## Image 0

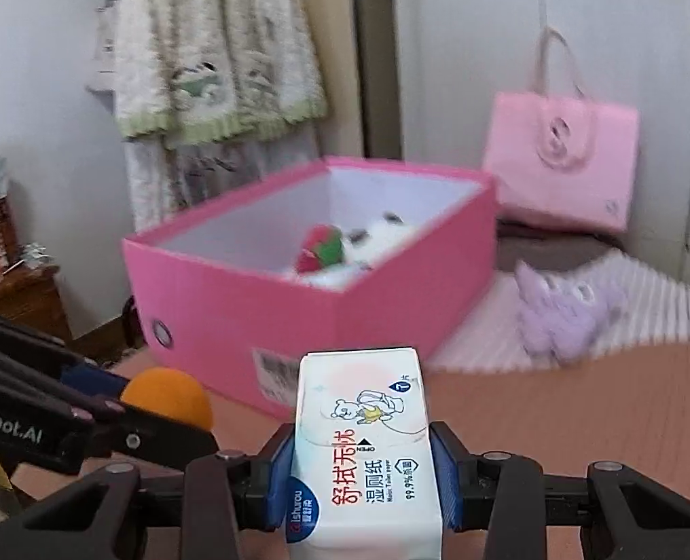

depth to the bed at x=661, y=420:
295 millimetres
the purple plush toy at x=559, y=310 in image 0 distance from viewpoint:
382 millimetres
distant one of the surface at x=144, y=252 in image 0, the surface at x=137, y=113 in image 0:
the surface at x=137, y=113 in image 0
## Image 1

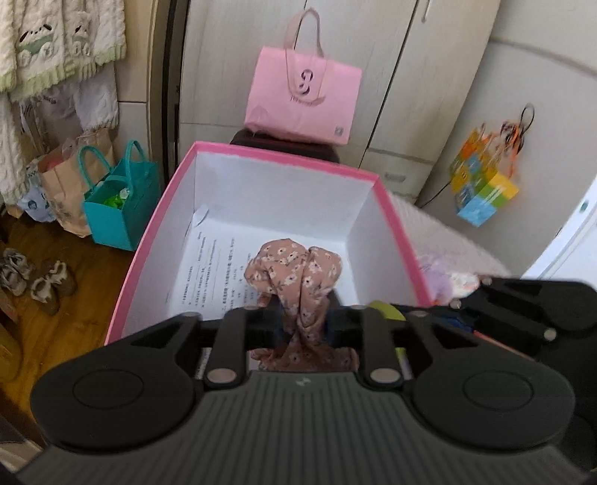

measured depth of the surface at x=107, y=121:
832 millimetres
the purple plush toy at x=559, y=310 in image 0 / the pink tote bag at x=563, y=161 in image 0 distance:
666 millimetres
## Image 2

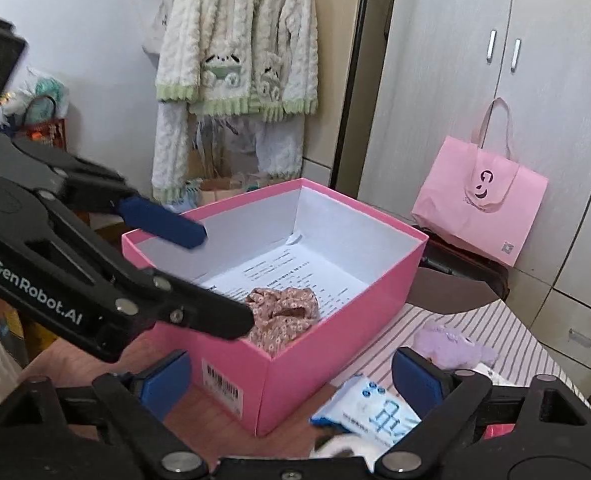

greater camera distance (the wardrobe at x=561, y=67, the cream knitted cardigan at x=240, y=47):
the cream knitted cardigan
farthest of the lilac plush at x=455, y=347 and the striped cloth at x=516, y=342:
the striped cloth
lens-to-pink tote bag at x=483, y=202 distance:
882 millimetres
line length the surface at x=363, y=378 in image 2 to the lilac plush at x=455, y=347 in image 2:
106 millimetres
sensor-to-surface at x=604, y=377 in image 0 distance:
350 millimetres
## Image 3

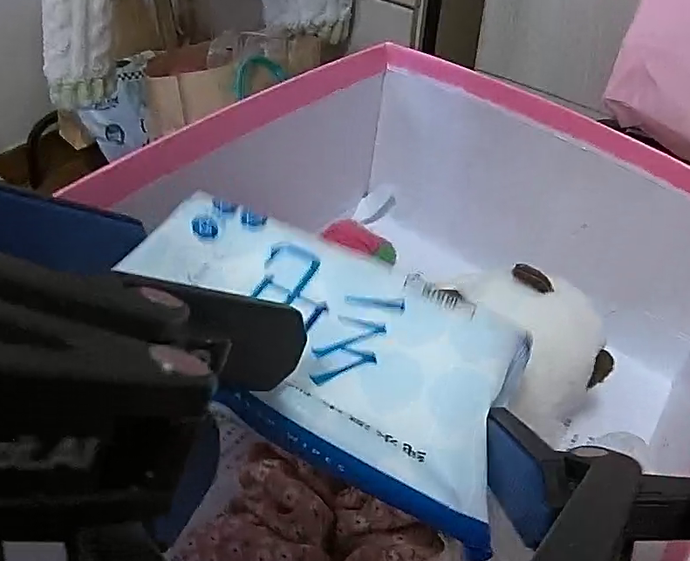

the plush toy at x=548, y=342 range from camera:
230 millimetres
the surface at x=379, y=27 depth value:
1185 millimetres
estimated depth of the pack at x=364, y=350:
151 millimetres
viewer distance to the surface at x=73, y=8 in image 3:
850 millimetres
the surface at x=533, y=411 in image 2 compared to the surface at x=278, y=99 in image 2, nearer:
the surface at x=533, y=411 in image 2
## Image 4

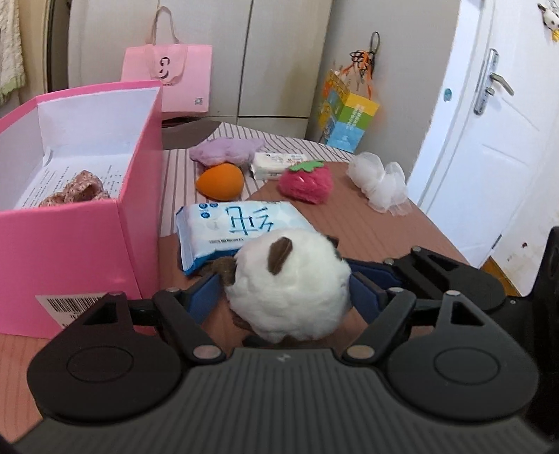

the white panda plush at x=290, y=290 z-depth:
126 millimetres
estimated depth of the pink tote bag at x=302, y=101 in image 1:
752 millimetres
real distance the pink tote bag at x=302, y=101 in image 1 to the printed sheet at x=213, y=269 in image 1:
633 millimetres
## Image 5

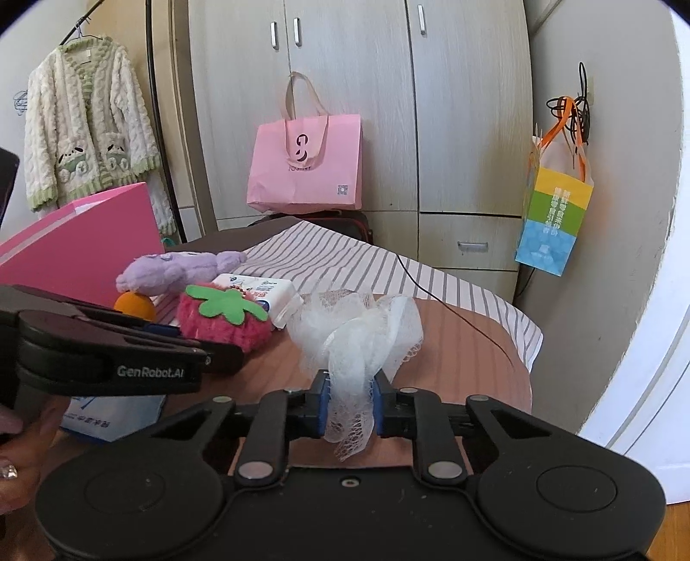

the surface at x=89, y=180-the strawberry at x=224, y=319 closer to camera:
the strawberry at x=224, y=319
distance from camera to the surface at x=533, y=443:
61 millimetres
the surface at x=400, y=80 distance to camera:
724 millimetres
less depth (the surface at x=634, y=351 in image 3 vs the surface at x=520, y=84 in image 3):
the surface at x=634, y=351 in image 3
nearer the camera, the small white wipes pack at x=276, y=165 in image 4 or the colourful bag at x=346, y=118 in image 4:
the small white wipes pack
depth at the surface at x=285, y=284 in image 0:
276 millimetres
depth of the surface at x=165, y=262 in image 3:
159 millimetres
